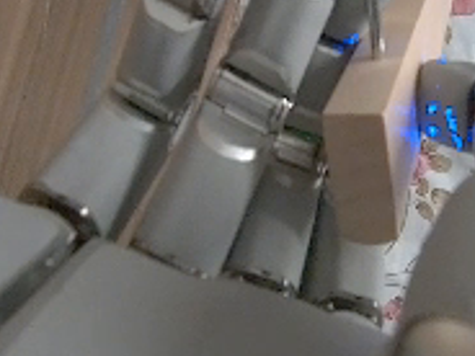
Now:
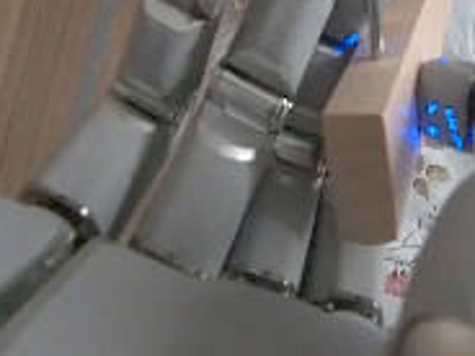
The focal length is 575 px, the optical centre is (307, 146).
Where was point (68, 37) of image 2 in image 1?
[69, 59]
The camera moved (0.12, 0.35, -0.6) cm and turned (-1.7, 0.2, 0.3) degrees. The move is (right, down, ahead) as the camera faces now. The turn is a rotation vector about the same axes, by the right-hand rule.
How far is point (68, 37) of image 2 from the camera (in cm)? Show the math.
Match in image 1: (69, 59)
Lens distortion: small, but non-square pixels can throw off triangulation
Estimated depth ≈ 32.6 cm
